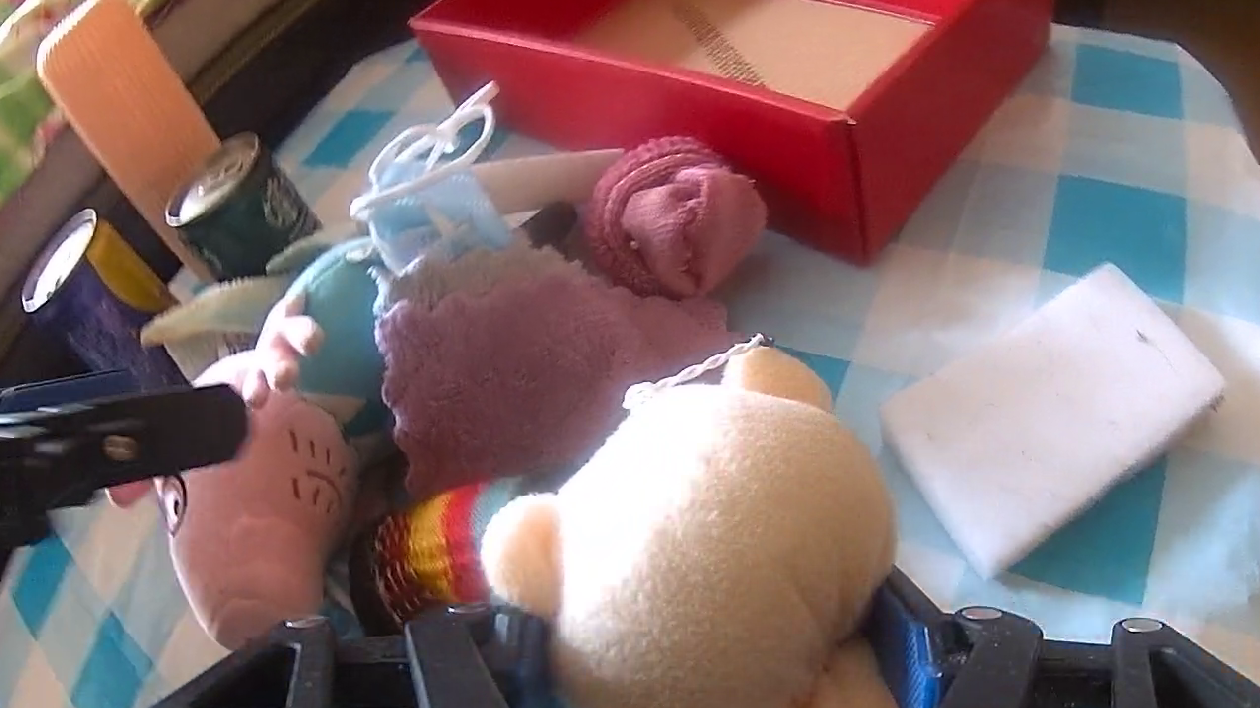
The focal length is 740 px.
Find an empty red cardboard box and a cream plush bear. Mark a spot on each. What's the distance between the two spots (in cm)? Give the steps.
Empty red cardboard box: pixel (744, 1), depth ≈ 39.3 cm
Cream plush bear: pixel (704, 557), depth ≈ 9.9 cm
Offset across the image ≈ 25.8 cm
Depth offset = 39.3 - 9.9 = 29.4 cm
Total distance = √(offset across the image² + depth offset²) = √(25.8² + 29.4²) = 39.1 cm
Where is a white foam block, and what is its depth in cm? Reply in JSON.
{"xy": [1051, 398], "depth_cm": 20.2}
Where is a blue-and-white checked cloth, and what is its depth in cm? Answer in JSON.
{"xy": [1151, 110], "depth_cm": 27.7}
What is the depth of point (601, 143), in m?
0.315
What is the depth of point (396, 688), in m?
0.084
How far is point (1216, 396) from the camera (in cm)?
18.7
